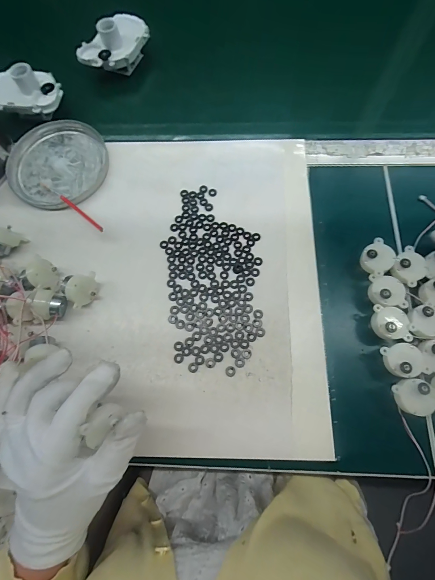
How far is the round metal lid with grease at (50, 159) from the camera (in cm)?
38.4
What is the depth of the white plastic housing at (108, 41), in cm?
41.5
